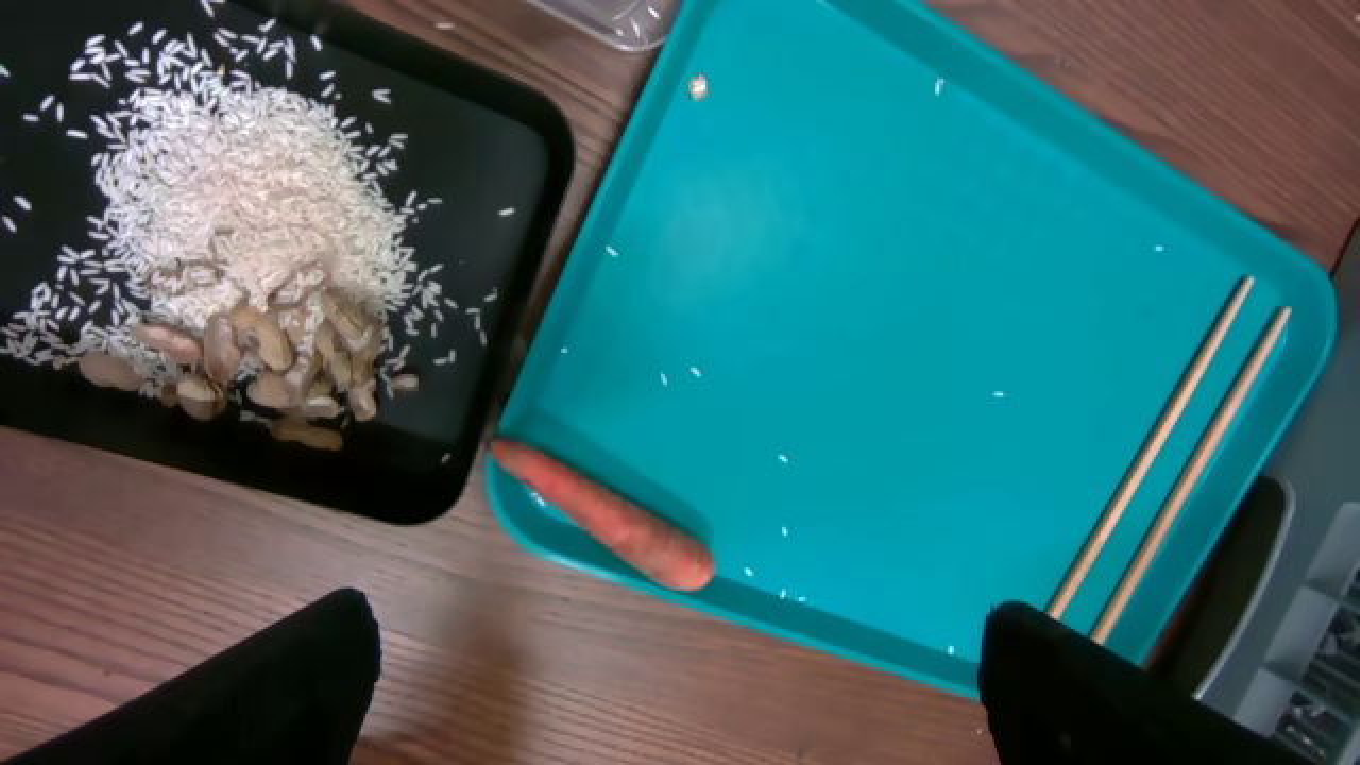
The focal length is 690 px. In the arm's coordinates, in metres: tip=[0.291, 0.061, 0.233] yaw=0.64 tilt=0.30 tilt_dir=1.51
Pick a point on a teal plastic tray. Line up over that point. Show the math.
Teal plastic tray: pixel (899, 279)
Where the gripper would land: (582, 343)
Error right in the image ≈ 0.156 m
Error up in the image ≈ 0.029 m
Image right, in the arm's axes = (cos(yaw), sin(yaw)) = (cos(0.64), sin(0.64)) = (0.802, 0.597)
Image up, in the arm's axes = (-sin(yaw), cos(yaw)) = (-0.597, 0.802)
Move = error right × image right + error up × image up = 0.156 × (0.802, 0.597) + 0.029 × (-0.597, 0.802) = (0.108, 0.116) m
New position = tip + move = (0.291, 0.061) + (0.108, 0.116) = (0.399, 0.177) m
Length of the move = √(0.108² + 0.116²) = 0.158 m
Lined up before moving (within 0.02 m)? 0.158 ≥ 0.02, so no
